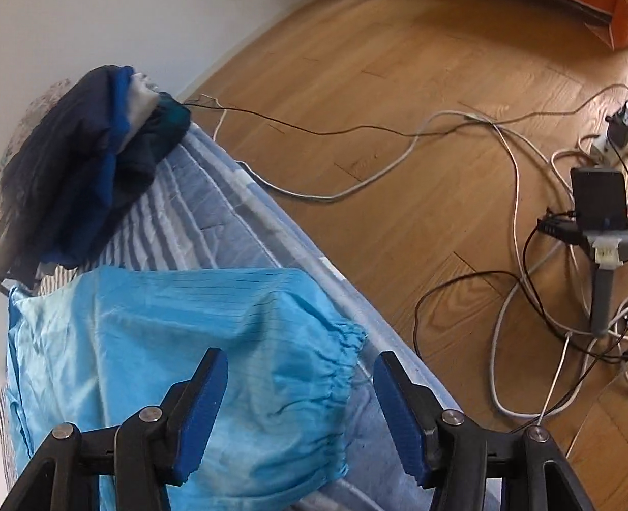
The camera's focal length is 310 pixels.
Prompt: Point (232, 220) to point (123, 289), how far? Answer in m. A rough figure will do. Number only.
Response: 0.13

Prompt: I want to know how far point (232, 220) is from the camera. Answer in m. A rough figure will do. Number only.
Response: 0.28

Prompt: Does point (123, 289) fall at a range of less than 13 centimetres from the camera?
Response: no

